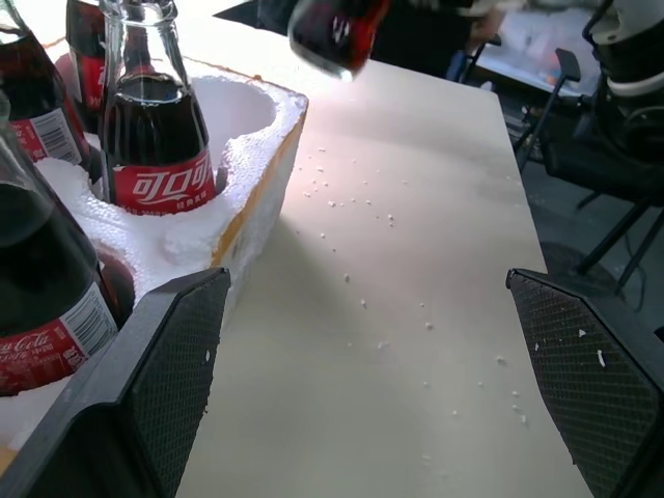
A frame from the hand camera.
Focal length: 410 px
Of the two, pixel (54, 316) and pixel (445, 283), which one is farther back?
Answer: pixel (445, 283)
Measure the straight-line distance from pixel (445, 283) to pixel (641, 61). Use millimeters. A rough figure will do. Say it as you would aloud.
Answer: two hundred twenty-six millimetres
Let me know the depth of pixel (613, 390). Use millimeters. A rough figure will do. Say it as you would aloud.
Answer: sixty-six millimetres
Distance from camera: which is greater, pixel (631, 78) or pixel (208, 225)?
Answer: pixel (631, 78)
Camera-wise, pixel (196, 360) or pixel (641, 61), which is closer?
Answer: pixel (196, 360)
In the actual world, pixel (613, 390) is how far from pixel (631, 78) in millimeters? A rough figure will do. Say it as you would aloud.
Answer: three hundred fifty-five millimetres
In the actual world, pixel (196, 360) is how far from pixel (54, 316) in millimeters? A rough figure will do. Say it as you would aloud.
Answer: seventy-four millimetres
